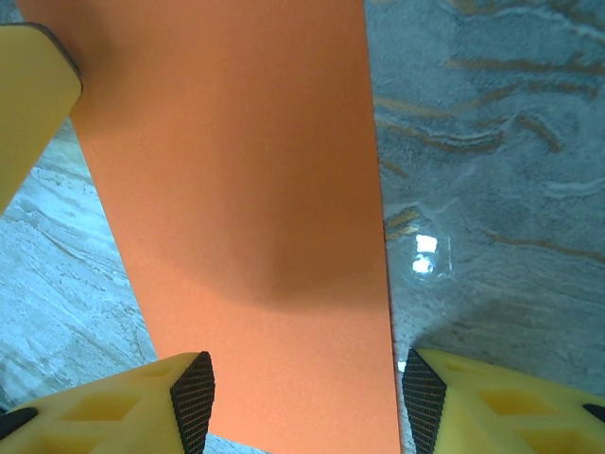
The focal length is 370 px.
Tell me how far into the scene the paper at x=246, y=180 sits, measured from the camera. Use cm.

9.2 centimeters

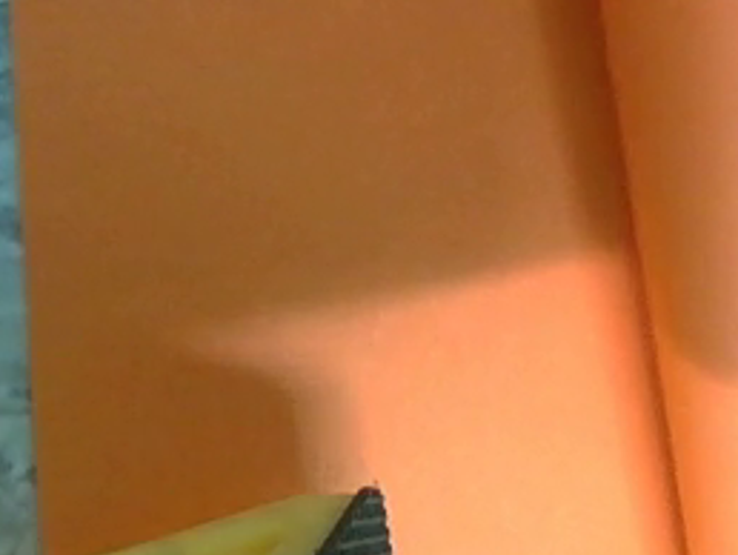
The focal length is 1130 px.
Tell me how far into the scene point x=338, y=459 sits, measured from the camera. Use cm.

10.2 centimeters

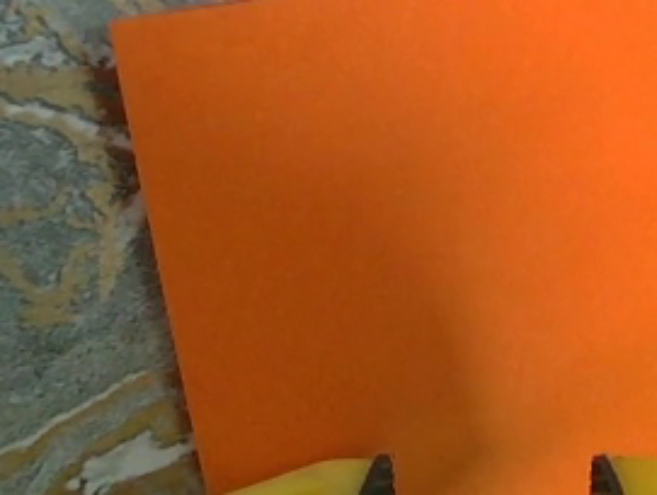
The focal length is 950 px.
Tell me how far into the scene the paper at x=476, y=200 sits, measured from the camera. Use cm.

9.9 centimeters

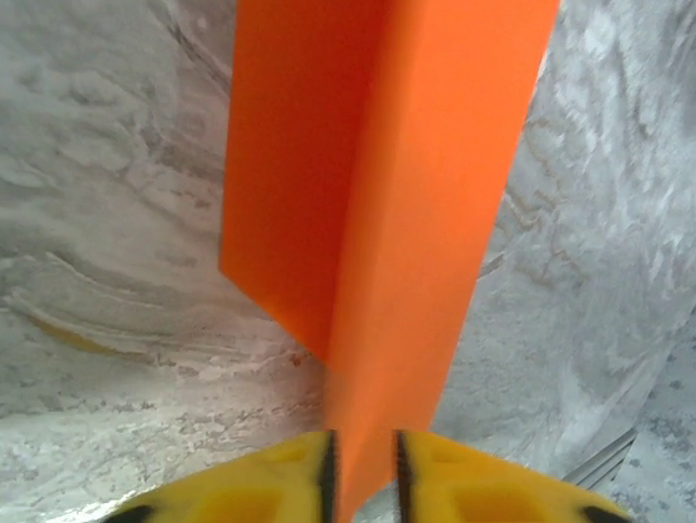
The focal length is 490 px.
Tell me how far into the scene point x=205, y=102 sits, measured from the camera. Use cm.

9.1 centimeters

